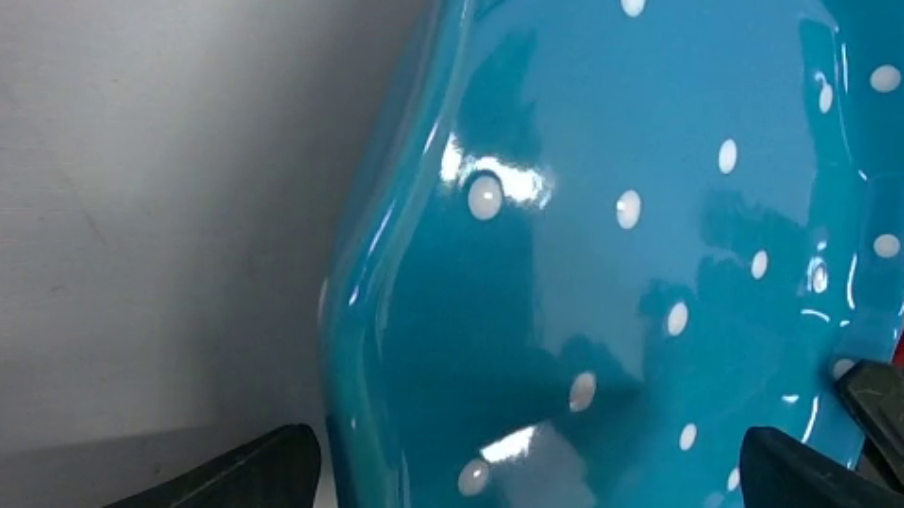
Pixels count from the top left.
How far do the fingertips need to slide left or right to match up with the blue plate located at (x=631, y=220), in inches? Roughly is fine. 1in right
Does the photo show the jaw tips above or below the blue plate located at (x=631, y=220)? below
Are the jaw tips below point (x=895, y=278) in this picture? yes
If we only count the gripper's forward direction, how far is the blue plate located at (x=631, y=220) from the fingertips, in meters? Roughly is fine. 0.05m
